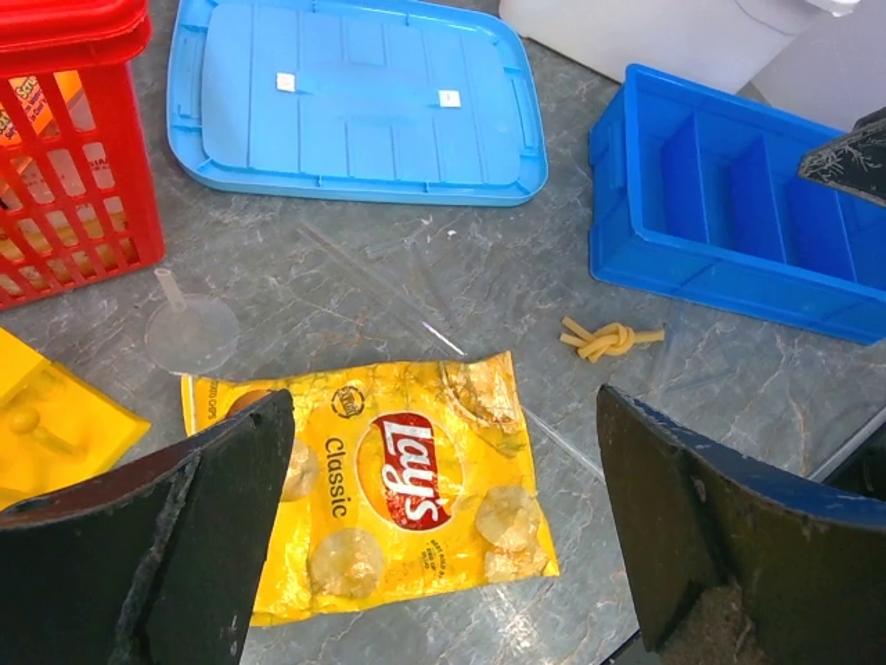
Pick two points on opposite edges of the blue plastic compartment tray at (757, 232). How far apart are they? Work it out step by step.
Actual size ≈ 20.7 cm
Edge pixels: (720, 308), (768, 109)
Size in the image = √((768 - 720)² + (308 - 109)²) = 205 px
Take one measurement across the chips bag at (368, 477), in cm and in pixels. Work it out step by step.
Actual size ≈ 16.1 cm
Edge pixels: (349, 369), (390, 601)
Size in the image = √((390 - 349)² + (601 - 369)²) = 236 px
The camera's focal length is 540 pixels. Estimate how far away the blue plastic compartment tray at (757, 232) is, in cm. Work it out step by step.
Depth = focal length × actual size / size in the image = 540 × 20.7 / 205 = 54.5 cm
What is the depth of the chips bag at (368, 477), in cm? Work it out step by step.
Depth = focal length × actual size / size in the image = 540 × 16.1 / 236 = 36.8 cm
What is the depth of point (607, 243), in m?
0.49
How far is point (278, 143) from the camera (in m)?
0.47
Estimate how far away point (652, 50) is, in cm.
57.4
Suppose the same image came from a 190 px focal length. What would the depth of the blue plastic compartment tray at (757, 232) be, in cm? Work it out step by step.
Depth = focal length × actual size / size in the image = 190 × 20.7 / 205 = 19.2 cm
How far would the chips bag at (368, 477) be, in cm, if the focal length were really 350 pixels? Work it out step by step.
Depth = focal length × actual size / size in the image = 350 × 16.1 / 236 = 23.9 cm
